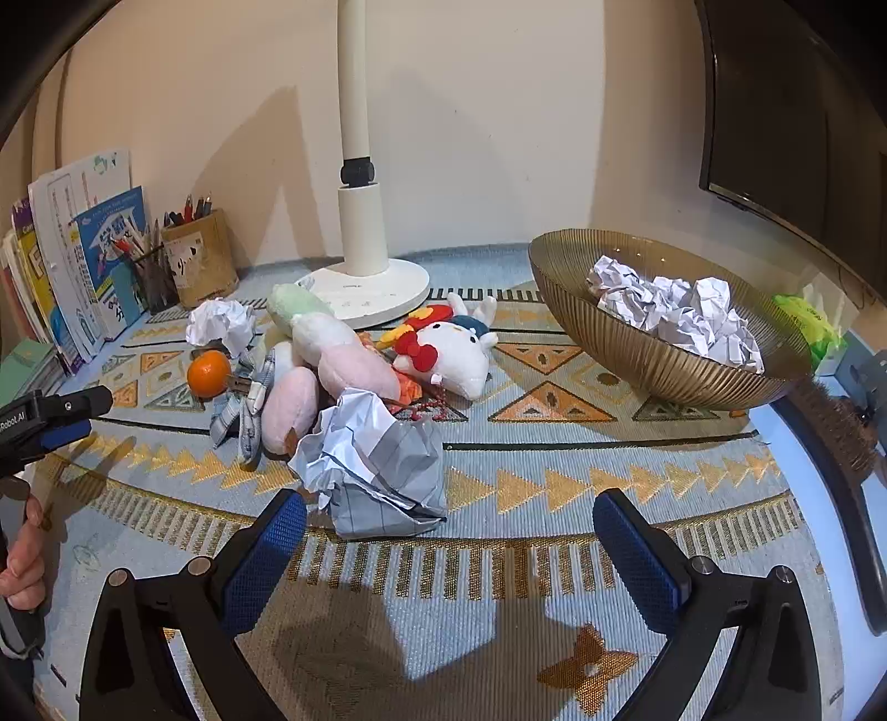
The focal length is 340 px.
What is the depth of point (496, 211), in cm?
37.4
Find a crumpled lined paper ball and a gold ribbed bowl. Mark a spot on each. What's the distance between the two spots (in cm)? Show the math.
Crumpled lined paper ball: at (377, 472), depth ~ 13.6 cm
Gold ribbed bowl: at (654, 361), depth ~ 16.7 cm
Difference across the image ~ 15.4 cm
Depth difference = 16.7 - 13.6 = 3.1 cm
Distance = sqrt(difference across the image**2 + depth difference**2) = sqrt(15.4**2 + 3.1**2) = 15.7 cm
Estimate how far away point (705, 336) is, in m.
0.21
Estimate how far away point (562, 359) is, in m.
0.26
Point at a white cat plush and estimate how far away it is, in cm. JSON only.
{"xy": [455, 355], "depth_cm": 20.7}
